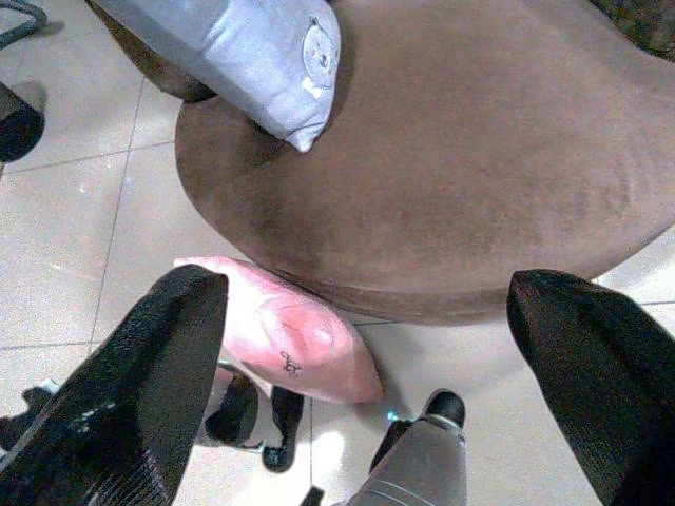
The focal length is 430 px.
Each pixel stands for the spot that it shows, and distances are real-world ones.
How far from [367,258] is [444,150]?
0.149m

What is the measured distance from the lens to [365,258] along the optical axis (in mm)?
468

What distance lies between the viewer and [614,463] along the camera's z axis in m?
0.070

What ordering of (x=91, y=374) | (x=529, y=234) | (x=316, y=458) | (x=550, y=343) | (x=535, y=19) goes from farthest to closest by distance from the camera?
(x=316, y=458), (x=535, y=19), (x=529, y=234), (x=550, y=343), (x=91, y=374)

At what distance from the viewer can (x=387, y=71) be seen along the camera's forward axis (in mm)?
543

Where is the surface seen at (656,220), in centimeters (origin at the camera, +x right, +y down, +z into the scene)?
(34.2, -2.9, 46.0)

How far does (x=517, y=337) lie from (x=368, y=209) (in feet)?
1.244

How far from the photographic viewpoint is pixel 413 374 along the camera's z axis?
770mm

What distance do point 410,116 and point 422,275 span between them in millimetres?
190

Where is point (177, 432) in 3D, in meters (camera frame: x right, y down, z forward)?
(-0.027, 0.032, 0.074)

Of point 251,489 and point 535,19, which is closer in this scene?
point 535,19

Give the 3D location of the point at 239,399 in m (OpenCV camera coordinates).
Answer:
(-0.111, 0.174, 0.497)

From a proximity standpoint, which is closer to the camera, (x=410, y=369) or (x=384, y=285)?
(x=384, y=285)

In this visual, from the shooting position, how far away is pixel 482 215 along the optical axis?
45.1cm

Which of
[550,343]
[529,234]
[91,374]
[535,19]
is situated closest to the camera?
[91,374]

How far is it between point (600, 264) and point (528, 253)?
0.101m

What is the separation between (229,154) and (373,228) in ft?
0.814

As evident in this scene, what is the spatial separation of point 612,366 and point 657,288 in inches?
32.66

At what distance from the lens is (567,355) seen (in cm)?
8.0

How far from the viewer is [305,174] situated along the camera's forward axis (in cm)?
52.3

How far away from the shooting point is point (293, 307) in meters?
0.533

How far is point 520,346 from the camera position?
0.329 feet
